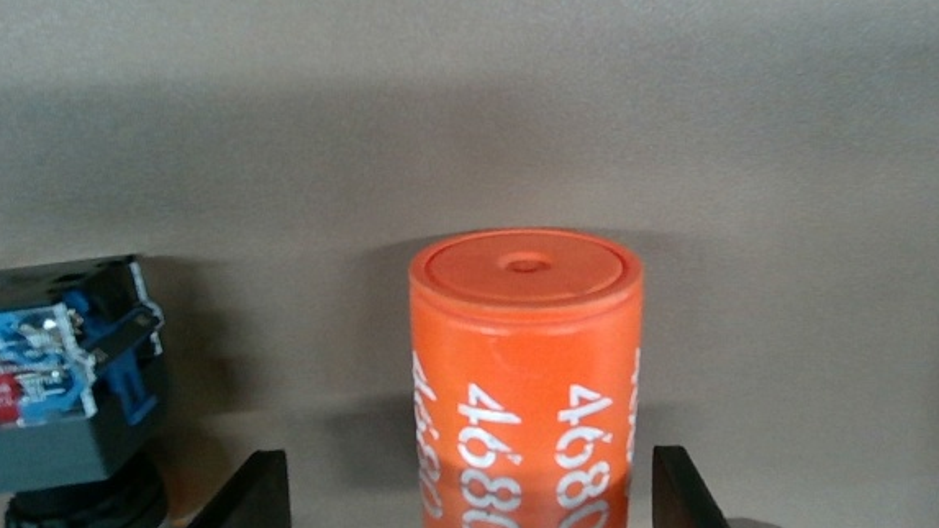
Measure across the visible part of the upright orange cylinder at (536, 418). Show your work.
Physical size ≈ 4.2 cm
Edges: (417, 418), (635, 418)
Size in the image = 635 - 417 = 218 px
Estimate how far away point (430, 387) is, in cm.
11.6
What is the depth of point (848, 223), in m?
0.152
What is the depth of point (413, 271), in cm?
12.0
